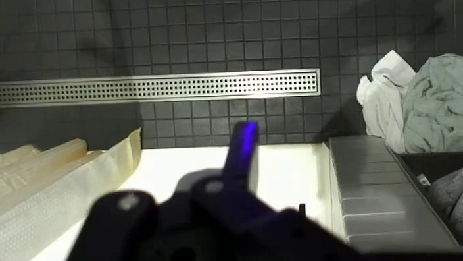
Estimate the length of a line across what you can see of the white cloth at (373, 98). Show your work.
True size ~ 12.1 cm
Edge pixels: (356, 96), (401, 102)
Size in the image = sqrt((401 - 356)**2 + (102 - 96)**2) = 45 px
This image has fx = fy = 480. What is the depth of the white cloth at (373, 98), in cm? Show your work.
Distance from the camera = focal length * true size / size in the image = 480 * 12.1 / 45 = 129.1 cm
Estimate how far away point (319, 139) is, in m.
1.364
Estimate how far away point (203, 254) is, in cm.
11.5
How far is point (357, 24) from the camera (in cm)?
132.8
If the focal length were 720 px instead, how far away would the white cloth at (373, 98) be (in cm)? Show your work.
Distance from the camera = focal length * true size / size in the image = 720 * 12.1 / 45 = 193.6 cm
